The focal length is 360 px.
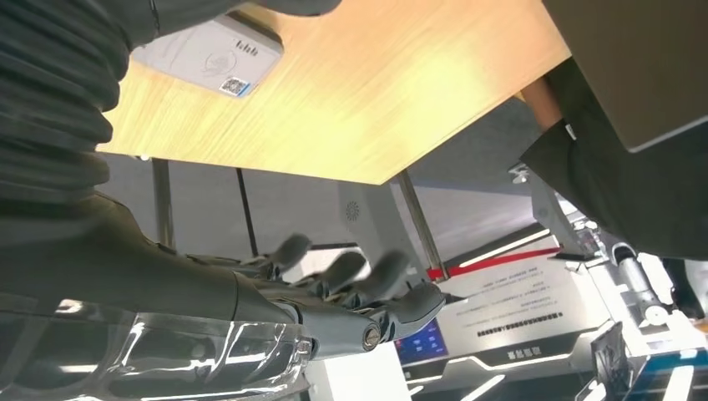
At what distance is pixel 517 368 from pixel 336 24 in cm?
729.0

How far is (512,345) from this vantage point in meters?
6.563

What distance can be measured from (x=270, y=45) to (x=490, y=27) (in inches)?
11.49

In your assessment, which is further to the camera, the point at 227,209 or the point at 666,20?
the point at 227,209

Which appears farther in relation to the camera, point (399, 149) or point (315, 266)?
point (315, 266)

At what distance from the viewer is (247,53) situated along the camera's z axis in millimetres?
346

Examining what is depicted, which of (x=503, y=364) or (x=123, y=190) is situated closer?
(x=123, y=190)

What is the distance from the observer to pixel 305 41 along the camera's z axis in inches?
15.46

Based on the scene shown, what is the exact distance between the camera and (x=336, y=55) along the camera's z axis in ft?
1.393

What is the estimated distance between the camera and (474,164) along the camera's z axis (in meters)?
3.091

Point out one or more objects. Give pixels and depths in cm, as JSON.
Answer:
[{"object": "white card reader", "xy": [209, 54], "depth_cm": 33.5}]

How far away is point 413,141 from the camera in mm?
679

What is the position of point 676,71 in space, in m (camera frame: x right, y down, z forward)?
(0.220, -0.091, 0.242)

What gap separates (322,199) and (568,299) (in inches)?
208.93

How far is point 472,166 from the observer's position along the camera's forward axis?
3.099 m

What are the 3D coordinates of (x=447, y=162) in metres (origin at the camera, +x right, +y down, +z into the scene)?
(0.746, -0.338, 2.858)

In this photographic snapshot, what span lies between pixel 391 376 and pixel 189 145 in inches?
144.86

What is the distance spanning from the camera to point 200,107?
434 mm
